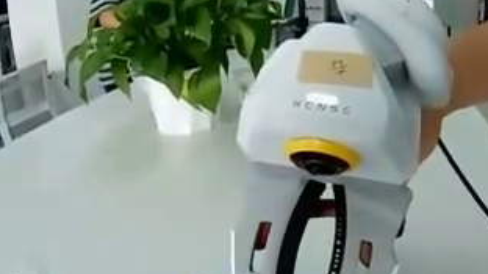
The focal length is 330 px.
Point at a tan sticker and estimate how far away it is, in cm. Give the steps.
Location: (322, 66)
Opposite edges: (299, 66), (373, 70)
Size in pixels = sqrt((373 - 299)^2 + (70 - 66)^2) = 74 px
True size: about 2.5 cm
Depth = focal length * true size / size in pixels = 330 * 2.5 / 74 = 11.1 cm
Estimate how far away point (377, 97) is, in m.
0.10
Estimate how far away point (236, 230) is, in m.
0.17
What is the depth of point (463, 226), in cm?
33.9
